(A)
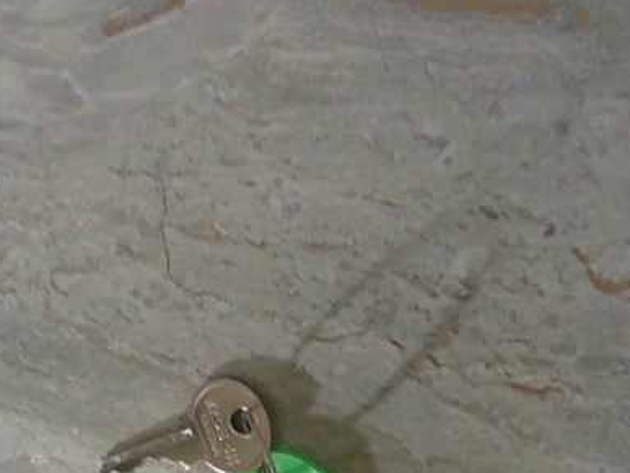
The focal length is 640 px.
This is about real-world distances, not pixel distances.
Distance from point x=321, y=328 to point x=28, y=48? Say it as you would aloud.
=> eight centimetres
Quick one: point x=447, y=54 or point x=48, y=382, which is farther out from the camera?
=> point x=48, y=382
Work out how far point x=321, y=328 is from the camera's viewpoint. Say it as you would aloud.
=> eleven centimetres
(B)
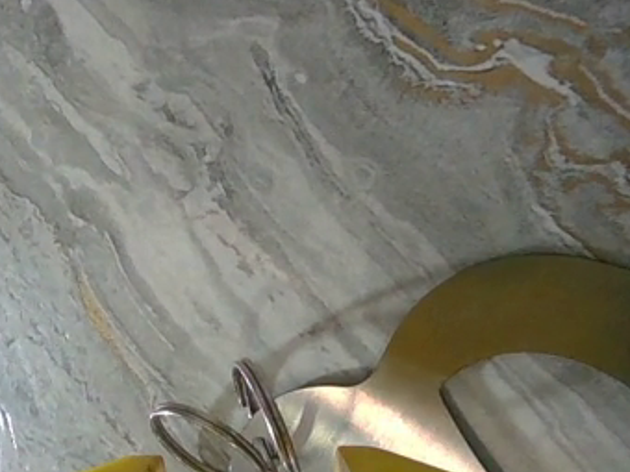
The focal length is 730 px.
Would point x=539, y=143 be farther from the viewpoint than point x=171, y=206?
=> no
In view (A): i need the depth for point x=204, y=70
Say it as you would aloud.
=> eleven centimetres
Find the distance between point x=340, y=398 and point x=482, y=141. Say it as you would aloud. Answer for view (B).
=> five centimetres
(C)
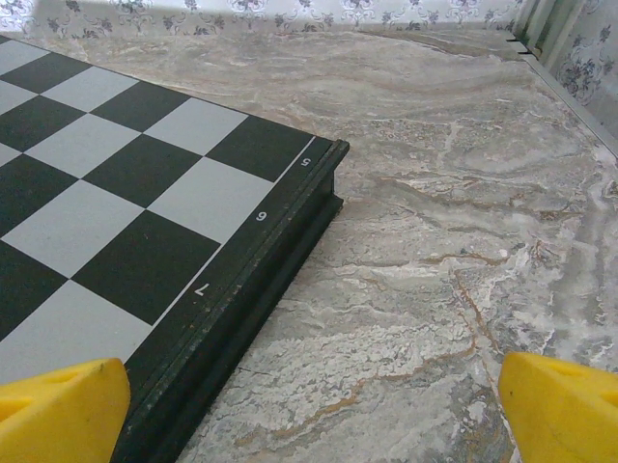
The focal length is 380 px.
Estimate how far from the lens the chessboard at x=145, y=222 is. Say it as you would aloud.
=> sixteen centimetres
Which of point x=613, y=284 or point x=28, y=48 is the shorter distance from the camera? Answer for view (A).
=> point x=613, y=284
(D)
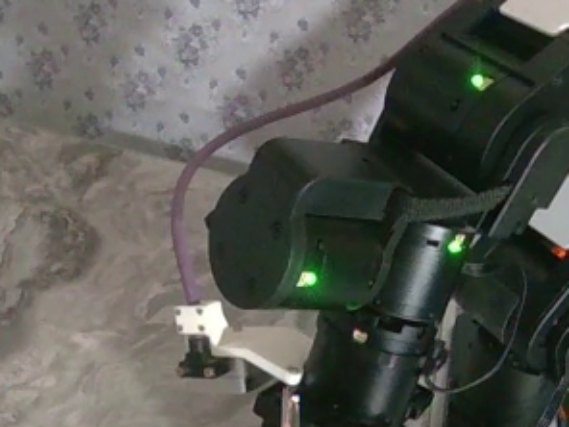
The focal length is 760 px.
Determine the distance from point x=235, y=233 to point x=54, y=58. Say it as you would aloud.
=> sixty-two centimetres
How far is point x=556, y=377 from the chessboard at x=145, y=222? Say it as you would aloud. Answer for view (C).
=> fifteen centimetres
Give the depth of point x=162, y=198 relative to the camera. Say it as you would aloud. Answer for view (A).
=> twelve centimetres
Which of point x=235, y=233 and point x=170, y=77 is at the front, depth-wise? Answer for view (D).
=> point x=235, y=233
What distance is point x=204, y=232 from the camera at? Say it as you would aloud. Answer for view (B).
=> twelve centimetres
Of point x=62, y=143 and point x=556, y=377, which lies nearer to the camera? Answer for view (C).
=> point x=556, y=377
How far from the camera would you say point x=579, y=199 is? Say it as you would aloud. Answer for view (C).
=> twenty-three centimetres
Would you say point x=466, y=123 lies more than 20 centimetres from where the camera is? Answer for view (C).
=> yes
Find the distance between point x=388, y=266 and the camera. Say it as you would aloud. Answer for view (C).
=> nineteen centimetres
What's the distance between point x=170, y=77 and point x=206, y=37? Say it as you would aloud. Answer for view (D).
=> seven centimetres
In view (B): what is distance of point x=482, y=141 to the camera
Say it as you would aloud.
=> ten centimetres
